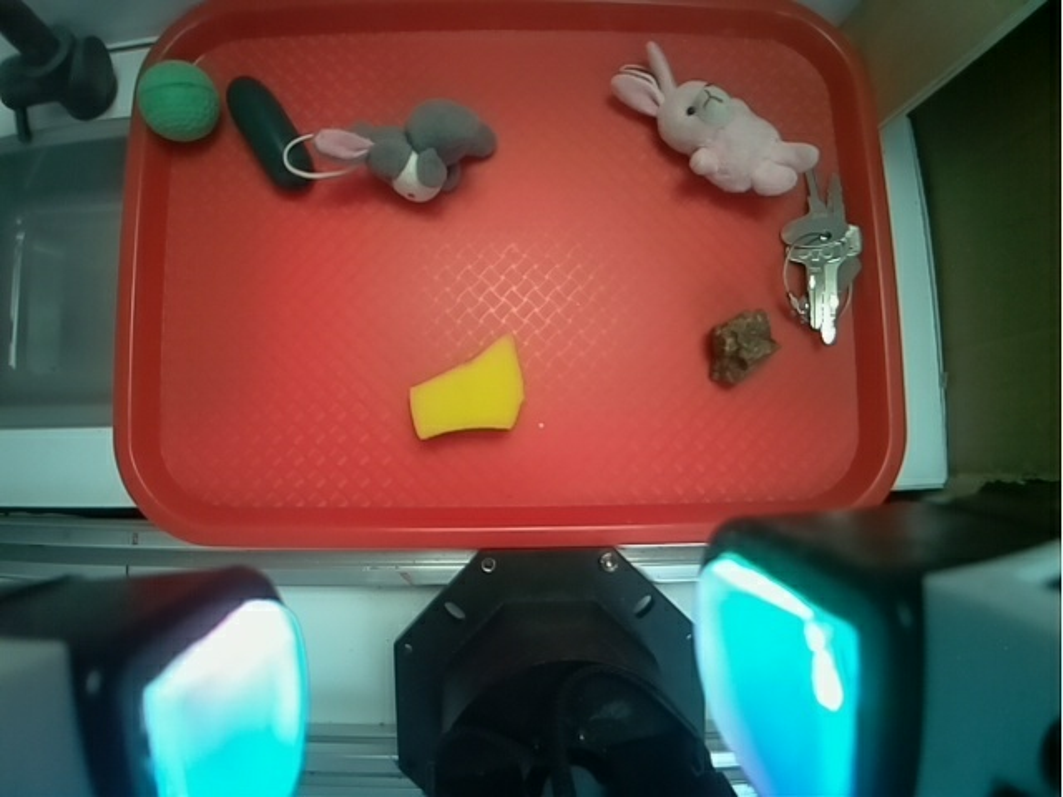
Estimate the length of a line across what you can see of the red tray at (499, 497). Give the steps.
Physical span ~ 40.8 cm
Edge pixels: (122, 274), (892, 274)
Span in the image = 892 - 122 = 770 px
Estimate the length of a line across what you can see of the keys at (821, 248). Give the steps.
Physical span ~ 8.0 cm
Edge pixels: (821, 196), (821, 339)
Span in the image = 339 - 196 = 143 px
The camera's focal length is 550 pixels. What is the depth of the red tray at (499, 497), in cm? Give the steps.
Depth = focal length * physical span / span in the image = 550 * 40.8 / 770 = 29.1 cm
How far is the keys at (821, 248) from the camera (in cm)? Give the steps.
Depth = focal length * physical span / span in the image = 550 * 8.0 / 143 = 30.8 cm
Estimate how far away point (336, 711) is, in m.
0.275
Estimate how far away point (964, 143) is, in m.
0.272
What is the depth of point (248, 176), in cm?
28.9
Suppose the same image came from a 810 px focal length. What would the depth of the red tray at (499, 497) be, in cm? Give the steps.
Depth = focal length * physical span / span in the image = 810 * 40.8 / 770 = 42.9 cm
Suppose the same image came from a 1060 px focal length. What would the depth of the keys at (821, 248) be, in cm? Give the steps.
Depth = focal length * physical span / span in the image = 1060 * 8.0 / 143 = 59.3 cm
